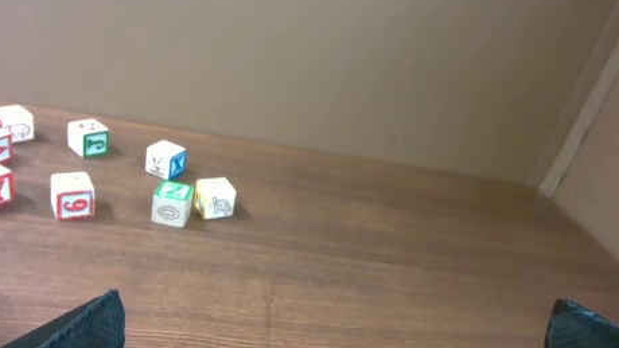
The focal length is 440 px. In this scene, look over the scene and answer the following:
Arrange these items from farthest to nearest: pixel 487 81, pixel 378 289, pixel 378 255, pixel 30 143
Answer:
pixel 487 81 > pixel 30 143 > pixel 378 255 > pixel 378 289

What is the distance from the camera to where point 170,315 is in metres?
0.327

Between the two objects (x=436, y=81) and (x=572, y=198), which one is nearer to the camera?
(x=436, y=81)

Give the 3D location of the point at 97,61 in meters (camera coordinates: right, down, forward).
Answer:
(-0.269, -0.145, 0.567)

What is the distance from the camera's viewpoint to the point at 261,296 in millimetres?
365

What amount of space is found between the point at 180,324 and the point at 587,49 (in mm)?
664

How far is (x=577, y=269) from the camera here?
20.41 inches

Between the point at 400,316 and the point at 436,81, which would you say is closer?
the point at 400,316

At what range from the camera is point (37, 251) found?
35.4cm

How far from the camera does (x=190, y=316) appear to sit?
331 mm

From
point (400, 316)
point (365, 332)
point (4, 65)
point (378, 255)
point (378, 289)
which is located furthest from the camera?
point (4, 65)

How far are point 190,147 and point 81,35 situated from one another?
0.190m

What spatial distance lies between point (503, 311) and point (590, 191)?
0.352 meters

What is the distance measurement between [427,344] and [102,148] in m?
0.399

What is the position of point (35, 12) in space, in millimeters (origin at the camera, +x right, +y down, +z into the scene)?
(-327, -194, 534)

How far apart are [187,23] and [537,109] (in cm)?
53.3

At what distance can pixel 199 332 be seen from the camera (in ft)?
1.048

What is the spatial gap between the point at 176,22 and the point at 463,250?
1.469 feet

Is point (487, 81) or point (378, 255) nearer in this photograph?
point (378, 255)

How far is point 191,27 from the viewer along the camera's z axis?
558mm

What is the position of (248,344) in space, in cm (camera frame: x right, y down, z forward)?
(-4.3, 12.2, 32.0)

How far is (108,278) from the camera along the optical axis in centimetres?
34.6

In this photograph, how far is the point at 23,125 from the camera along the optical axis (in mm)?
483
